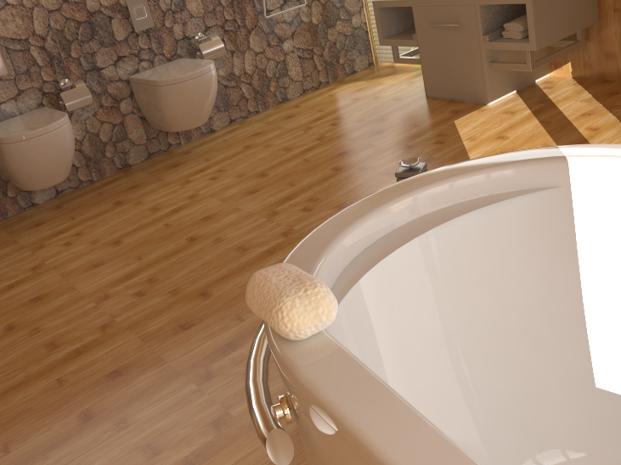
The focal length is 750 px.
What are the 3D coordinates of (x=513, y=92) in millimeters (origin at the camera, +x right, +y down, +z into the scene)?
(1104, -765, 4140)

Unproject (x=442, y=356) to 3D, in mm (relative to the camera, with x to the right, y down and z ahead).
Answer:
(270, 255, 1557)

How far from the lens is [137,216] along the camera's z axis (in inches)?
145

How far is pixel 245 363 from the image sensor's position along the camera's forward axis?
2.32 meters

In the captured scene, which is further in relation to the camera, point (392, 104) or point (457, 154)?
point (392, 104)

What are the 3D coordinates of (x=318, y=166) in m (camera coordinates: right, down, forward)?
(0.04, -0.33, 3.77)

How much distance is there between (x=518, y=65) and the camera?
151 inches

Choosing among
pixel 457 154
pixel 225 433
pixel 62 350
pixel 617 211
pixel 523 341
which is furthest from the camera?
pixel 457 154

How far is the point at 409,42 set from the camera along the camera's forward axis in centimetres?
434

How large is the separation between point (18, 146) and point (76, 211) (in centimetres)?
51

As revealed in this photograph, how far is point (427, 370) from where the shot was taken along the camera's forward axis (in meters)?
1.54

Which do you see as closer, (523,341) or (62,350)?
(523,341)

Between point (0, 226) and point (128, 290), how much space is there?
56.8 inches

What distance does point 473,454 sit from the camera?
1.56 metres

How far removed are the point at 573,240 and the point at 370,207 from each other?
42cm

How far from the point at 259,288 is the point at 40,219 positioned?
3.16 m

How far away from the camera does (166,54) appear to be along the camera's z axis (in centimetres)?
443

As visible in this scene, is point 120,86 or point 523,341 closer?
point 523,341

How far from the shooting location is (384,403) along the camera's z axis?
973 millimetres

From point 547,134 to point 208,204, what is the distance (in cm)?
162

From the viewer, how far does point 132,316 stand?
9.05 feet

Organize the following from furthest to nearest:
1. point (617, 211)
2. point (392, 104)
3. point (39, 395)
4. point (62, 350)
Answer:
point (392, 104)
point (62, 350)
point (39, 395)
point (617, 211)

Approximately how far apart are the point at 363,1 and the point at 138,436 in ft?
12.7
